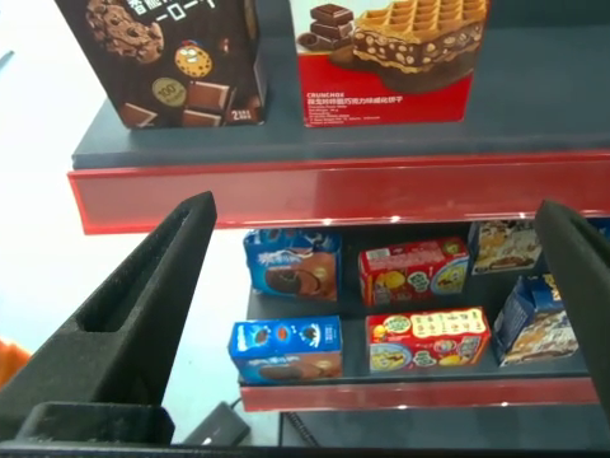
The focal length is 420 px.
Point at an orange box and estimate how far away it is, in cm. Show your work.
Pixel: (425, 339)
Opposite edges: (369, 344), (489, 334)
Size in pixels = √((489 - 369)² + (344 - 334)²) = 120 px
True size ≈ 14.7 cm
Depth = focal length × true size / size in pixels = 420 × 14.7 / 120 = 51.5 cm
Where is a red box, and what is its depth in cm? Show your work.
Pixel: (411, 271)
Opposite edges: (360, 278), (467, 264)
Size in pixels = √((467 - 360)² + (278 - 264)²) = 108 px
True size ≈ 15.2 cm
Depth = focal length × true size / size in pixels = 420 × 15.2 / 108 = 59.1 cm
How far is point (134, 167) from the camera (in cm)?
23.7
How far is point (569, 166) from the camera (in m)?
0.232
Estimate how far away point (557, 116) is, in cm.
24.3
